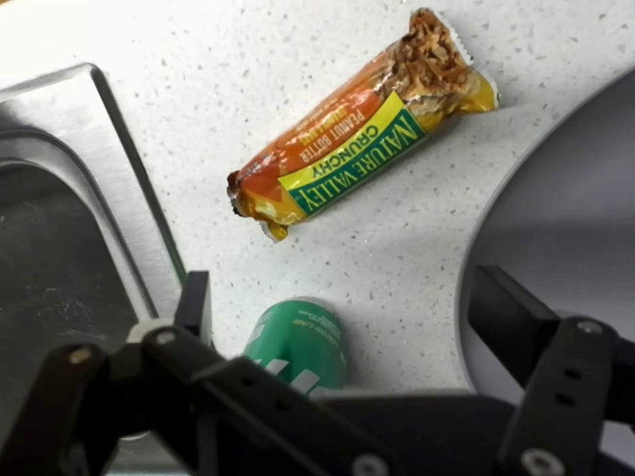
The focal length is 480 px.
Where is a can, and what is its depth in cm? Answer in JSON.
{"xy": [294, 346], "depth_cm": 23.9}
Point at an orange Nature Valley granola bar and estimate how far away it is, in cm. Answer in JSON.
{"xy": [417, 84], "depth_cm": 20.3}
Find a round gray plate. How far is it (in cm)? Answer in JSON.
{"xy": [573, 230], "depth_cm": 22.9}
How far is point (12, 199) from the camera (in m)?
0.319
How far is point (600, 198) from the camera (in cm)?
22.1
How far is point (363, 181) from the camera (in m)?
0.227
